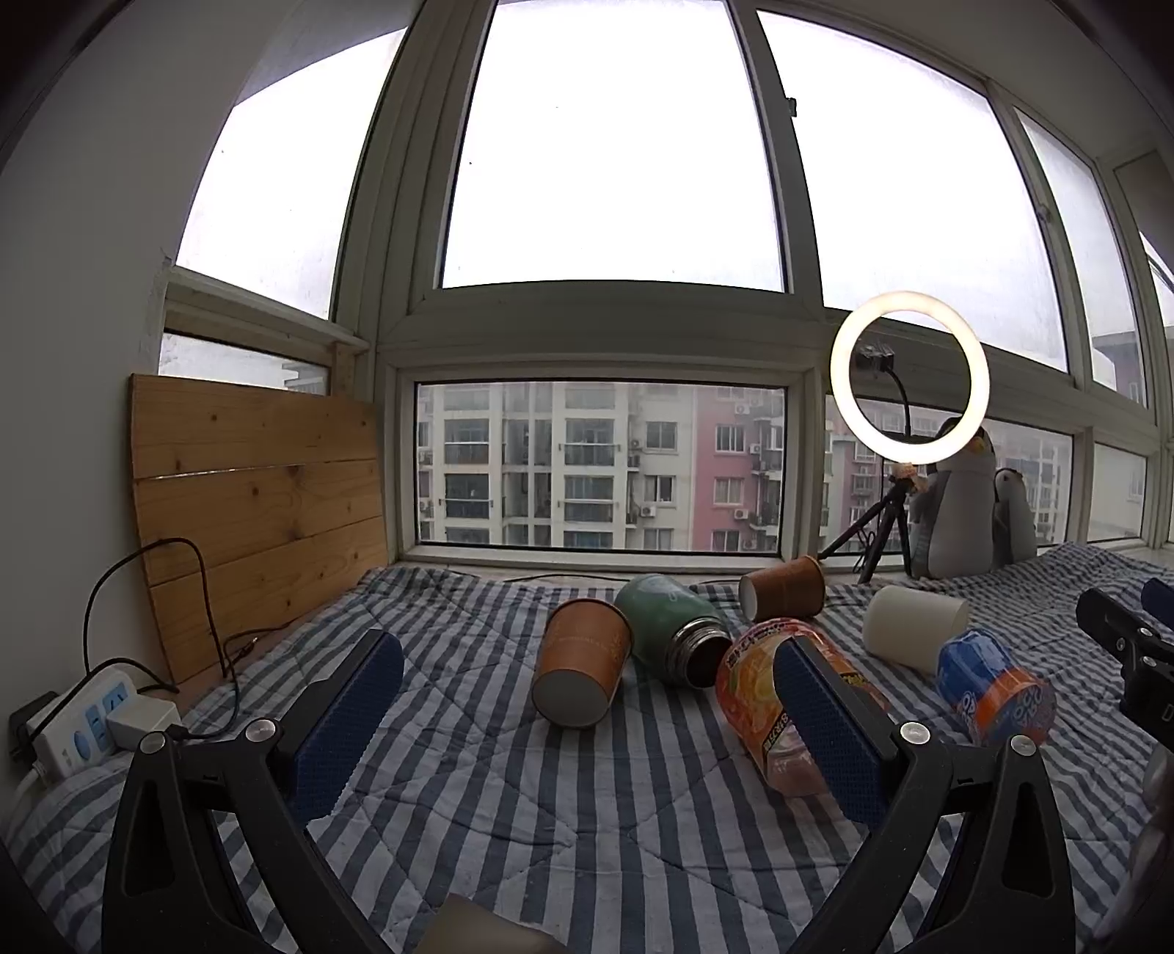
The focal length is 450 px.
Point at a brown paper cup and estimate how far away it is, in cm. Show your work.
Location: (585, 650)
Endpoints: (539, 651), (620, 674)
Size in the image = √((620 - 539)² + (674 - 651)²) = 84 px
Real size ≈ 5.9 cm
Depth = focal length · real size / size in the image = 450 · 5.9 / 84 = 31.6 cm
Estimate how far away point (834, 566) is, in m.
0.682
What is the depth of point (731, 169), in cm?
62.8
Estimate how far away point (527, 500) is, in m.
0.766
